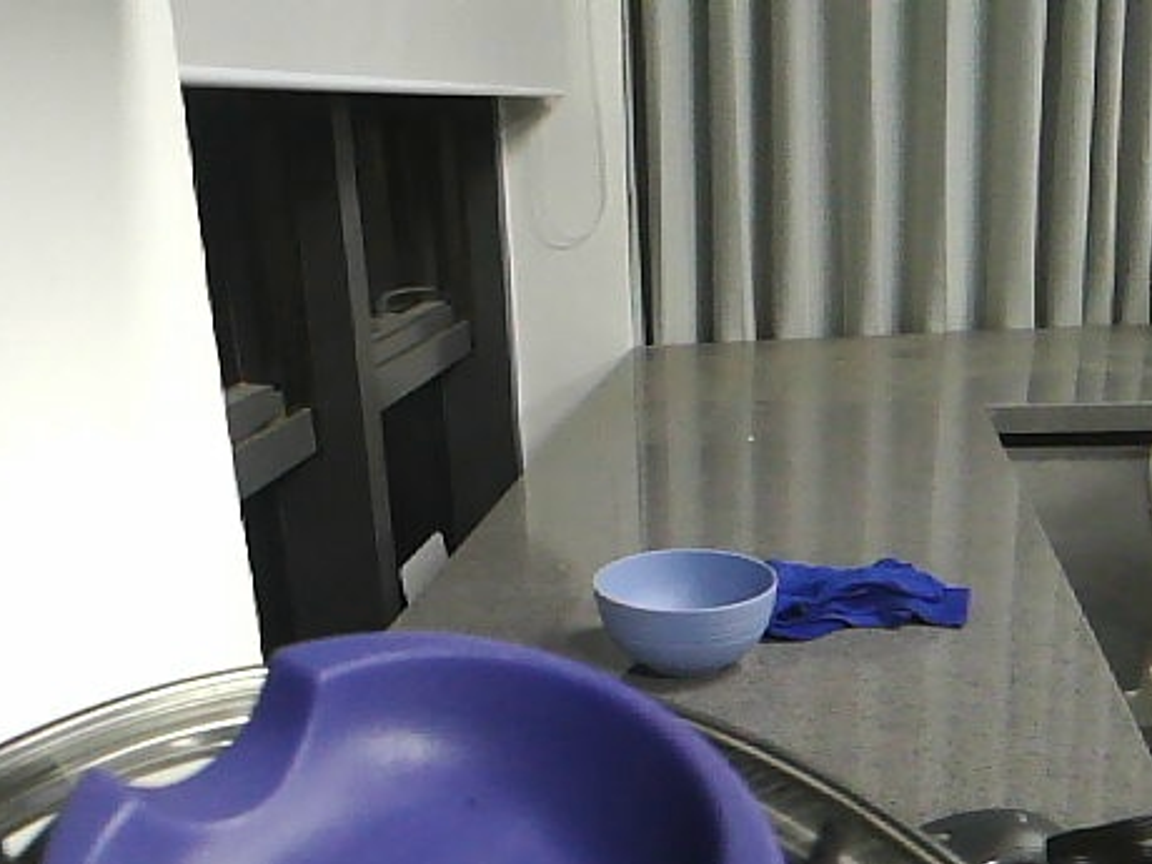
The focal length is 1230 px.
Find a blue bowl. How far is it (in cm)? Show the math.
Location: (684, 609)
Endpoints: (599, 613), (775, 613)
Size in the image = 775 − 599 = 176 px
Physical size ≈ 13.4 cm
Depth = focal length × physical size ÷ size in the image = 1230 × 13.4 ÷ 176 = 93.6 cm
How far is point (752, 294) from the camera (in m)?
2.498
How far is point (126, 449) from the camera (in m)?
0.716
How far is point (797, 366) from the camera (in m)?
2.182
